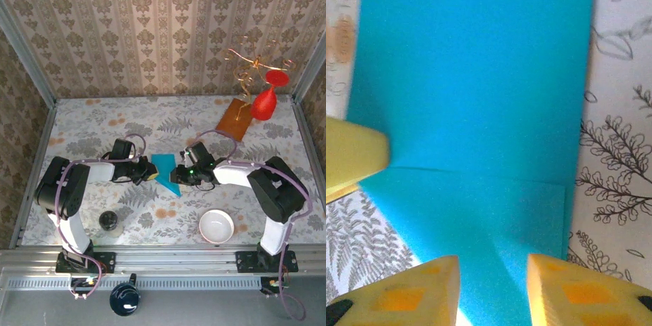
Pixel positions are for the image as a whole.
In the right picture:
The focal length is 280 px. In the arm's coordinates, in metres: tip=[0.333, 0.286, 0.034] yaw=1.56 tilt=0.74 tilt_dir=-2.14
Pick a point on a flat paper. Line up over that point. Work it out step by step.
Flat paper: at (474, 99)
Where the gripper would land: (520, 252)
Offset right in the image ≈ -0.017 m
Offset up in the image ≈ 0.060 m
Image right, in the arm's axes = (cos(yaw), sin(yaw)) = (cos(1.56), sin(1.56)) = (0.011, 1.000)
Image up, in the arm's axes = (-sin(yaw), cos(yaw)) = (-1.000, 0.011)
Move = offset right × image right + offset up × image up = -0.017 × (0.011, 1.000) + 0.060 × (-1.000, 0.011) = (-0.060, -0.016) m
Goal = tip + move = (0.333, 0.286) + (-0.060, -0.016) = (0.273, 0.270) m
Distance to move = √((-0.060)² + (-0.016)²) = 0.062 m
Lined up before moving (within 0.02 m)? 0.062 ≥ 0.02, so no
